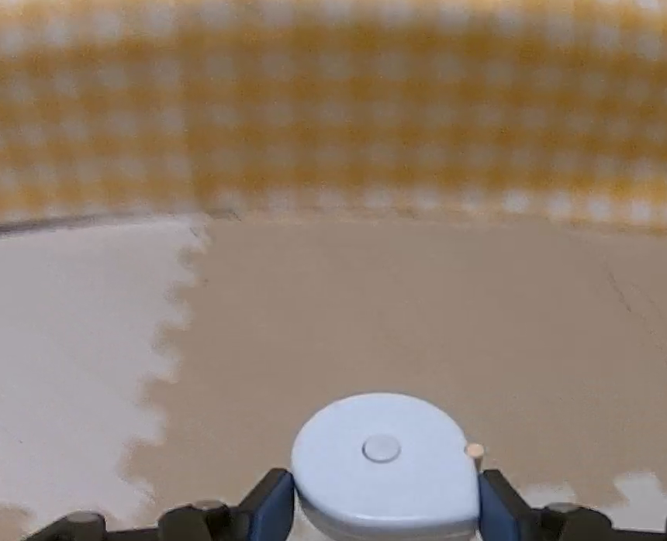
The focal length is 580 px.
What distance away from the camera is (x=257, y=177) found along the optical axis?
1.457ft

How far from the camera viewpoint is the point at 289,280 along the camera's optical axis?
380 millimetres

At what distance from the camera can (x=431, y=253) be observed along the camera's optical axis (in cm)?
41.4

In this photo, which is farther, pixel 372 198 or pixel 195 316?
pixel 372 198

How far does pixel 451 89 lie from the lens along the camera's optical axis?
0.40m

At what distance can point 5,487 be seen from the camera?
22.4 cm

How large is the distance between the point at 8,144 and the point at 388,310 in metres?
0.33

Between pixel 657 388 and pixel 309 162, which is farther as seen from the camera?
pixel 309 162

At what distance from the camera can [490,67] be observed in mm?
387

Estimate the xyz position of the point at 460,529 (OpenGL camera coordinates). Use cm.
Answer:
(2.8, -5.7, -11.6)

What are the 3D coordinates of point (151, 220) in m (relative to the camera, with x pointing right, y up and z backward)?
(-0.150, 0.043, -0.460)

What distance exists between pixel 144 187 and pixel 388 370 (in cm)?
26.0

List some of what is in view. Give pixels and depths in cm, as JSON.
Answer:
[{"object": "floor mat", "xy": [533, 345], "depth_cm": 31.9}]

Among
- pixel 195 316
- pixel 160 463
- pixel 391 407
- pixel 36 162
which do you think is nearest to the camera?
pixel 391 407

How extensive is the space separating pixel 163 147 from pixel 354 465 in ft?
1.14

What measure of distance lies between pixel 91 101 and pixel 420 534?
0.39 metres

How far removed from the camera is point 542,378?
29.4 centimetres

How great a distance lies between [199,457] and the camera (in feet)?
0.81
